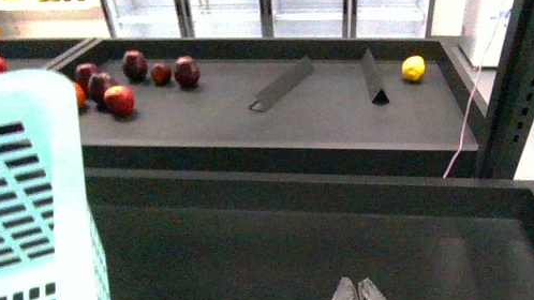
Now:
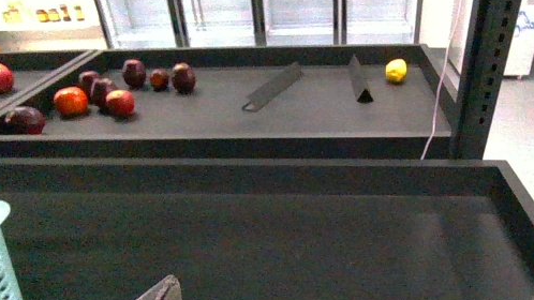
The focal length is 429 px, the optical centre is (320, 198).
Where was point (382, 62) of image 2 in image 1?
[397, 57]
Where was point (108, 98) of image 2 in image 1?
[107, 94]
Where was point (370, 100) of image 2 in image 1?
[386, 101]
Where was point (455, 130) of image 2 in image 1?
[483, 143]
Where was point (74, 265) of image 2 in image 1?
hidden
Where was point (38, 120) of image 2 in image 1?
hidden
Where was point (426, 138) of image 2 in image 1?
[452, 152]
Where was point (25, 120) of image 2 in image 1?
hidden
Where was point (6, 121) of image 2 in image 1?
out of view
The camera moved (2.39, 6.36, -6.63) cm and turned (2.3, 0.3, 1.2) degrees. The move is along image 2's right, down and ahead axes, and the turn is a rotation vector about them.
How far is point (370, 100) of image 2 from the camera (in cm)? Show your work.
Match in image 1: (386, 101)
Lens distortion: small
With the camera's turn undone = (386, 101) rotated by (-2.3, -0.3, -1.2) degrees = (381, 118)
Disparity in y = 118 − 100 = 18 px
Pixels from centre = 118 − 198 = -80 px
Depth = (focal length × move down − pixels from centre × move ahead) / disparity = (429 × 6.36 − (-80) × (-6.63)) / 18 = (2728.44 − 530.4) / 18 = 2198.04 / 18 = 122.1 cm
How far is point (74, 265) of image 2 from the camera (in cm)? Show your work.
Match in image 1: hidden, so can't triangulate
Depth ≈ 68.5 cm
